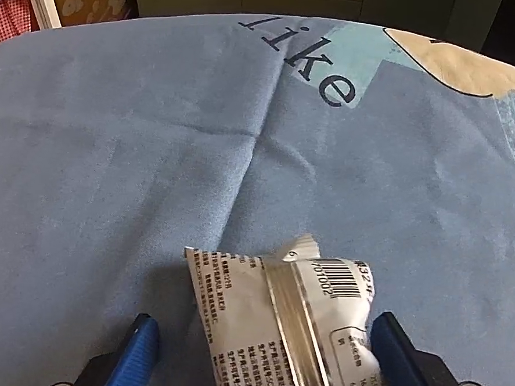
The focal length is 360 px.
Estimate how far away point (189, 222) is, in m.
0.144
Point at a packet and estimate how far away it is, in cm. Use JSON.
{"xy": [293, 360], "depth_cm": 9.4}
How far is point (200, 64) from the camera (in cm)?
18.1
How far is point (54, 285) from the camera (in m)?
0.128
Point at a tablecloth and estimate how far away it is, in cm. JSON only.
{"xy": [148, 175], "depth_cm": 15.3}
